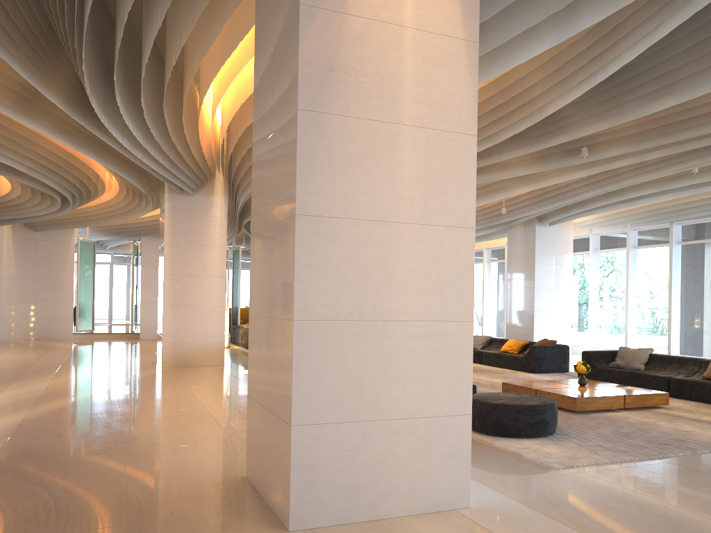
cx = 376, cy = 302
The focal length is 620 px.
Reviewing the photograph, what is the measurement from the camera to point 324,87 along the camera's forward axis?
3.71 m

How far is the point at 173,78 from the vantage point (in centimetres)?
910

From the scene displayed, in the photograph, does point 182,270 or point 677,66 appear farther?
point 182,270

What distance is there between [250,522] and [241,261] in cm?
2732

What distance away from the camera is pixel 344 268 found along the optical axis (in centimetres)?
376

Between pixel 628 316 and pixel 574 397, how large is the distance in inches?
378

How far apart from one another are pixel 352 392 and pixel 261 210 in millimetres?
1552

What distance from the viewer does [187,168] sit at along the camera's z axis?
11292mm

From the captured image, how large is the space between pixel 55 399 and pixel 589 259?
47.9 feet

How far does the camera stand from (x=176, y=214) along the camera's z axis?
1253 centimetres

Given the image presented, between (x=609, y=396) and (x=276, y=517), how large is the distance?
5.46m

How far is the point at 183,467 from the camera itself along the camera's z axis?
16.4 ft

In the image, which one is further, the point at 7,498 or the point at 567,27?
the point at 567,27

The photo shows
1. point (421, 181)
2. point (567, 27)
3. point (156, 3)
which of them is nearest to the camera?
point (421, 181)

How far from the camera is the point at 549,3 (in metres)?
4.69

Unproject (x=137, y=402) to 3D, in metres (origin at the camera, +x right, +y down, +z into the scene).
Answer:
(-3.14, 1.32, 8.08)

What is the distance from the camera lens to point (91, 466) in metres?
4.98

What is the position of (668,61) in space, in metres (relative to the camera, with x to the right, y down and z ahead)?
(2.92, -2.41, 6.17)

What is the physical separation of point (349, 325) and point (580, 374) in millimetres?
6051

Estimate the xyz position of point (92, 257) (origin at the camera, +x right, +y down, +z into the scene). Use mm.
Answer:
(-9963, -1551, 21590)

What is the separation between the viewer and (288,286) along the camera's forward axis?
3746 mm

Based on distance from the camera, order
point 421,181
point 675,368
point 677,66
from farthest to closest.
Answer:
point 675,368, point 677,66, point 421,181

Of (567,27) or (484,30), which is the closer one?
(567,27)
